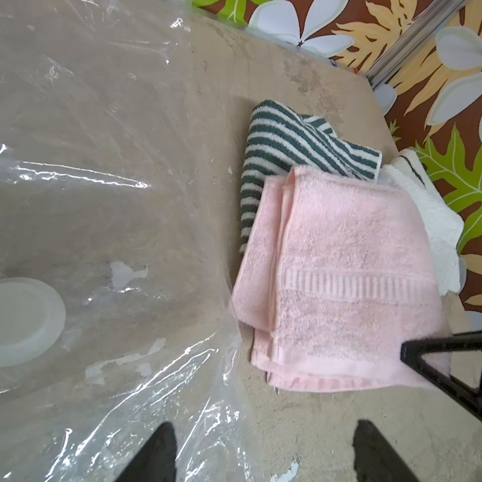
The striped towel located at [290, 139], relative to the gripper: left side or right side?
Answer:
Right, I think.
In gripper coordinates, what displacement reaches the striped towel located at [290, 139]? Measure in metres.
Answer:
Shift 0.024m to the right, 0.038m up and 0.330m forward.
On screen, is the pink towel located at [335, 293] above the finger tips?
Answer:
Yes.
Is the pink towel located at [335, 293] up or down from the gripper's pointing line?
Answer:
For pointing at the pink towel located at [335, 293], the required vertical shift in the gripper frame is down.
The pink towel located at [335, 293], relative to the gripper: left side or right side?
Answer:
Right, I think.
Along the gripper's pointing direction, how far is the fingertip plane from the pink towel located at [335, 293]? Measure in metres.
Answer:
0.178m.
